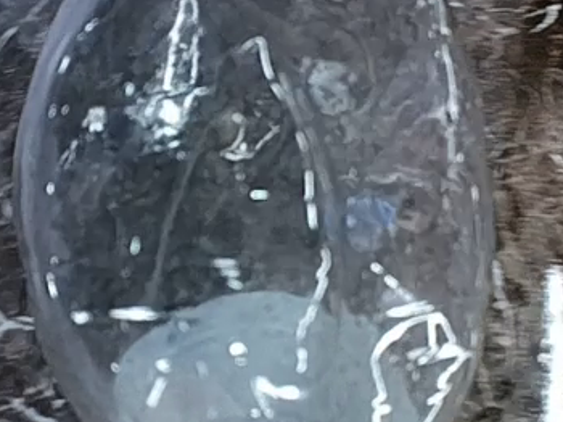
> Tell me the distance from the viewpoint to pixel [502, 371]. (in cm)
26.4 cm.
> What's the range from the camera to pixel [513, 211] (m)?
0.318 m.
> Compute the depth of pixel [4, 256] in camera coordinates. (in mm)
361 mm.
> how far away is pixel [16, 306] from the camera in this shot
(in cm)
33.4 cm.
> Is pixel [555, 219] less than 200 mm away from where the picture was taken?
No.
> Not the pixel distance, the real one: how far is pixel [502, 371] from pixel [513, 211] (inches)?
4.0 in.
